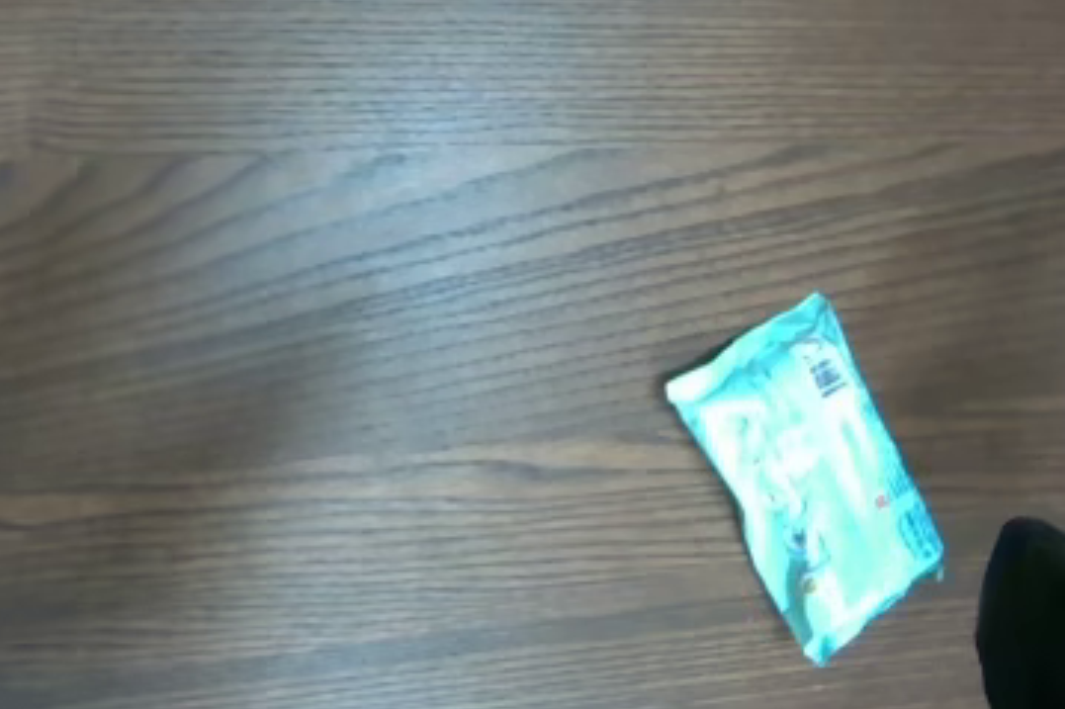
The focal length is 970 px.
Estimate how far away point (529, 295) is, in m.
0.396
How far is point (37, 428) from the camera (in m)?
0.355
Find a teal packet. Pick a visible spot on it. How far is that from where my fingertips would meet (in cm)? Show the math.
Where the fingertips would meet: pixel (454, 572), depth ≈ 9.5 cm
Teal packet: pixel (775, 407), depth ≈ 40.8 cm
Ahead = object depth − fingertip depth = 40.8 − 9.5 = 31.3 cm
Right of the fingertips ≈ 13.3 cm
Down from the fingertips ≈ 4.1 cm
Total distance = √(ahead² + right² + down²) = √(31.3² + 13.3² + 4.1²) = 34.3 cm
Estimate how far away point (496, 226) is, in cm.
39.4
